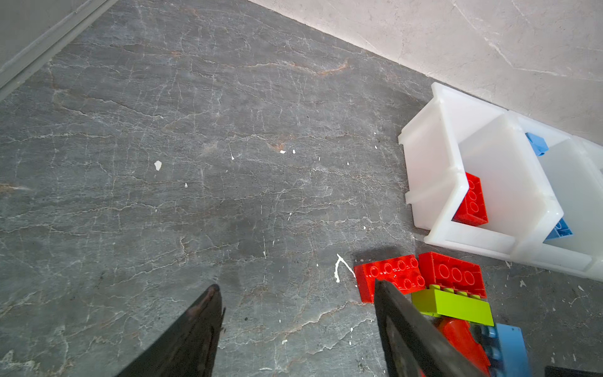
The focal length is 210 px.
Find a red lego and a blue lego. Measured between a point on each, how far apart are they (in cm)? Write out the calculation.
Red lego: pixel (472, 215), depth ≈ 25.9 cm
Blue lego: pixel (503, 343), depth ≈ 20.0 cm
Offset in the image plane ≈ 10.6 cm
Depth offset = 25.9 - 20.0 = 5.9 cm
Straight-line distance = sqrt(offset in the image plane^2 + depth offset^2) = sqrt(10.6^2 + 5.9^2) = 12.1 cm
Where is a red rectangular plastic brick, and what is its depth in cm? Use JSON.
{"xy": [396, 270], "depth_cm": 21.0}
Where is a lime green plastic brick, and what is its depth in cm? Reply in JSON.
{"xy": [436, 303], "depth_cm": 19.4}
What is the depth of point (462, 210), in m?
0.265
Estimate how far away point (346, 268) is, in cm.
21.7
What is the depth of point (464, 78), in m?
0.459
